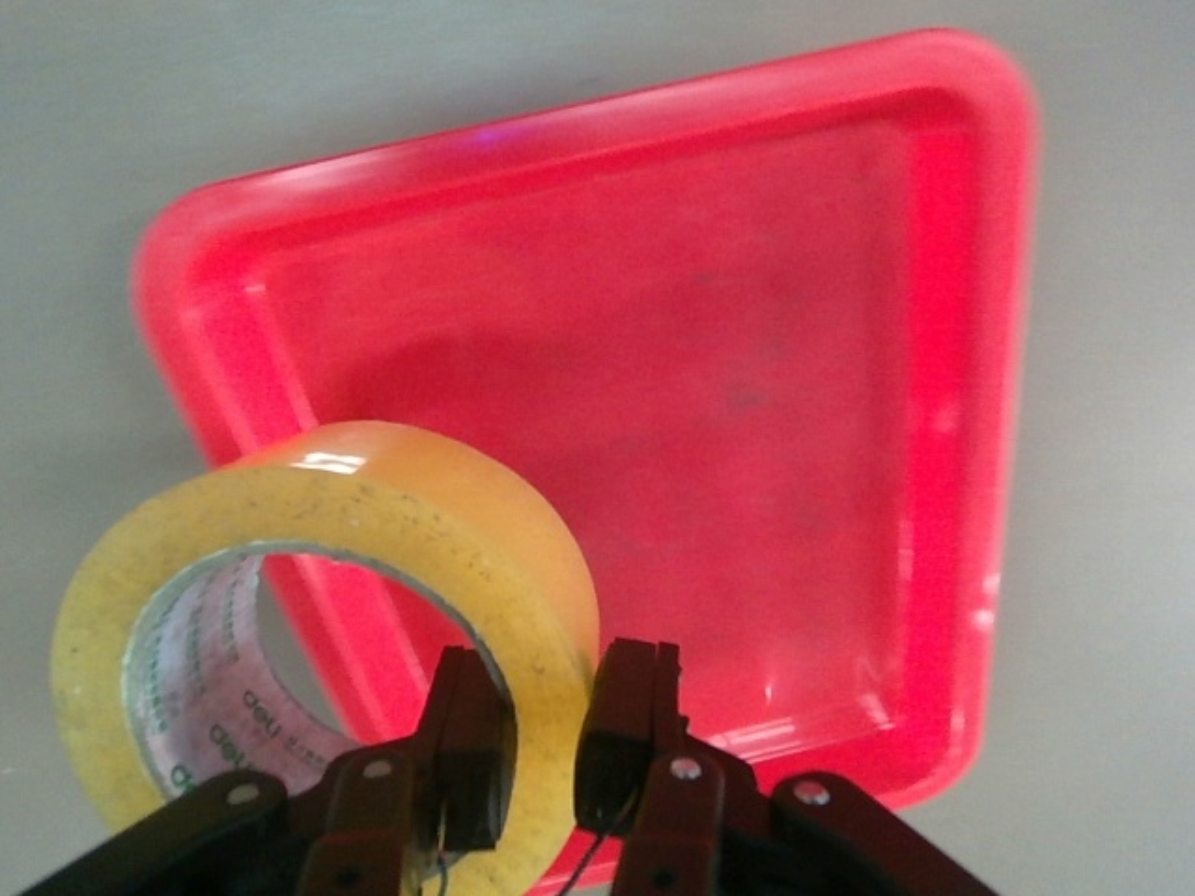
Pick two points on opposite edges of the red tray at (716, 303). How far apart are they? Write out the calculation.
True size: about 27.8 cm
Opposite edges: (157, 358), (1010, 425)
Size in pixels = sqrt((1010 - 157)^2 + (425 - 358)^2) = 856 px
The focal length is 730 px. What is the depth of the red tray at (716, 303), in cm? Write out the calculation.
Depth = focal length * true size / size in pixels = 730 * 27.8 / 856 = 23.7 cm
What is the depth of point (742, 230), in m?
0.241
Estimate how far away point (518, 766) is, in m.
0.138
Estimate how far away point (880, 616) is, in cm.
32.7
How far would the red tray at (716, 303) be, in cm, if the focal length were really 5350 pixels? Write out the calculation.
Depth = focal length * true size / size in pixels = 5350 * 27.8 / 856 = 173.8 cm
